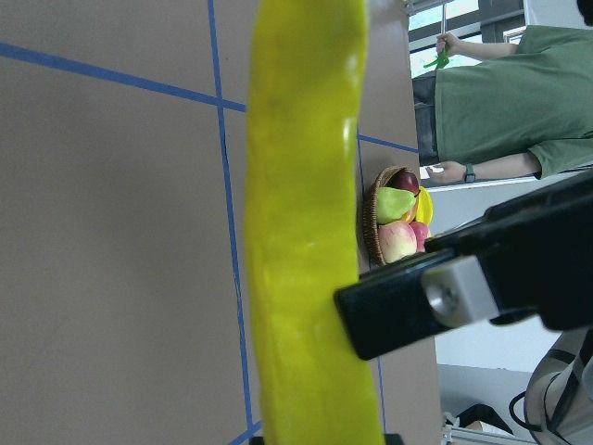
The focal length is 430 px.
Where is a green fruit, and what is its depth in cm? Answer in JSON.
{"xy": [394, 201], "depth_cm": 81.6}
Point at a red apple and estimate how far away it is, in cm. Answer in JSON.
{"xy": [396, 235], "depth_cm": 81.6}
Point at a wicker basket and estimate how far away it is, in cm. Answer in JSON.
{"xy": [369, 203], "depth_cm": 82.2}
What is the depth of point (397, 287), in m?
0.124
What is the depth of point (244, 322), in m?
0.525
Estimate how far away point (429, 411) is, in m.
1.117
